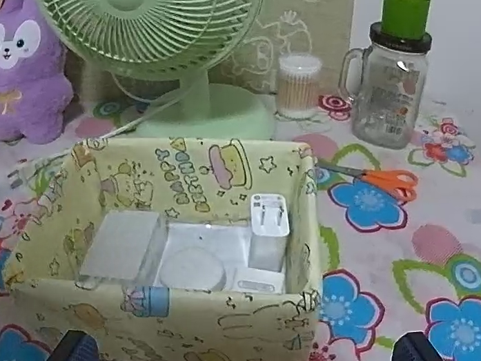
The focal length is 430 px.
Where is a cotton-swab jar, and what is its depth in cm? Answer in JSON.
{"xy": [298, 85], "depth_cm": 50.9}
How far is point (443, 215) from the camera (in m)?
0.411
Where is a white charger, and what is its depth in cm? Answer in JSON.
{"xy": [270, 230], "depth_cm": 31.4}
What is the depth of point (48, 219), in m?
0.289
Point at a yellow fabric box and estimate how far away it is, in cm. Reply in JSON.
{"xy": [179, 317], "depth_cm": 23.5}
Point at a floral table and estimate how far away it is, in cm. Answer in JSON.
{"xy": [455, 248], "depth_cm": 37.8}
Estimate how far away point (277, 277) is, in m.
0.319
